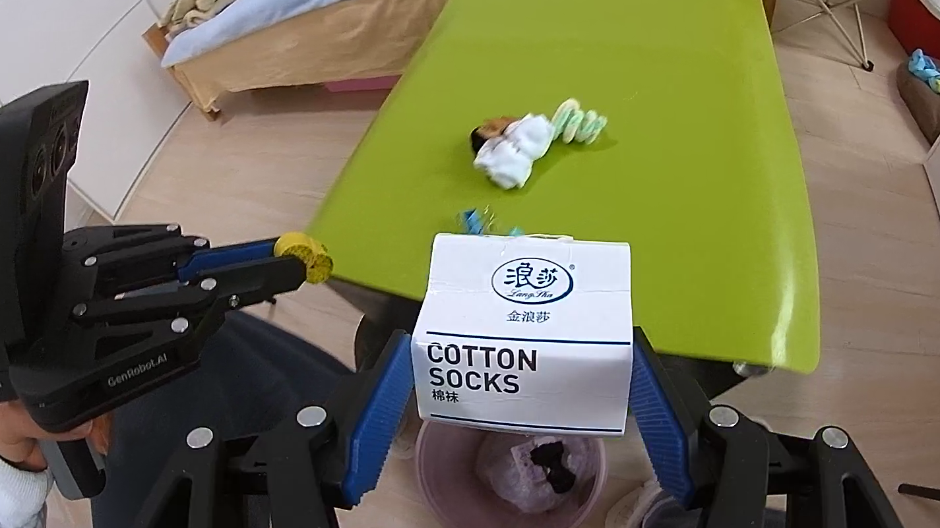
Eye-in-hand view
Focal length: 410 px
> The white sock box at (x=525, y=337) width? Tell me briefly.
6.4 centimeters or so.
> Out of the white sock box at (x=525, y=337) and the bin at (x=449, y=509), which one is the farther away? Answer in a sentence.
The bin is the farther one.
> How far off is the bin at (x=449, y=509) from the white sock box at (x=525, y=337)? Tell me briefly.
Around 39.8 centimeters.
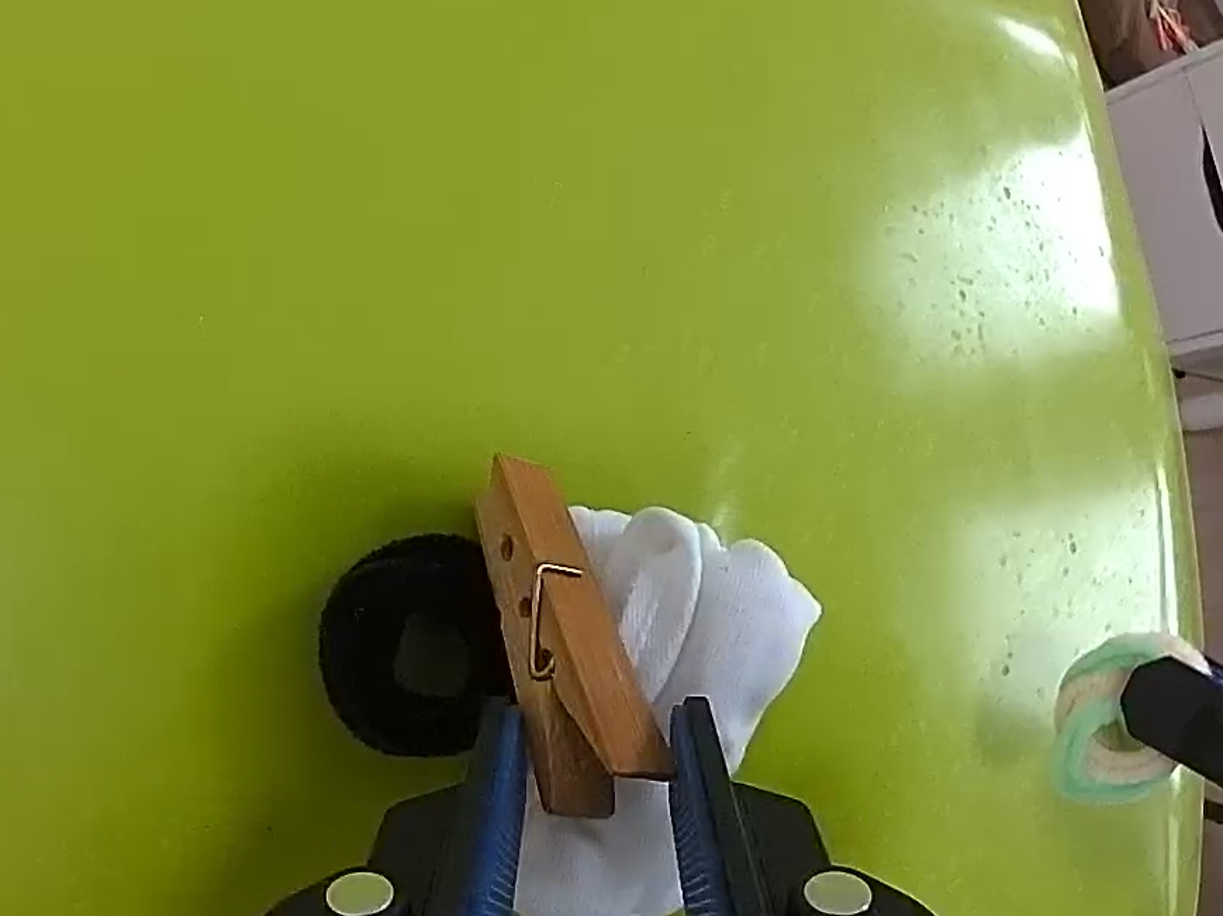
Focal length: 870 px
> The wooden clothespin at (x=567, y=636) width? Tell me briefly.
1.7 centimeters or so.
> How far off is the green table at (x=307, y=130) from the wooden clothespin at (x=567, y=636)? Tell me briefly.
Around 10.5 centimeters.
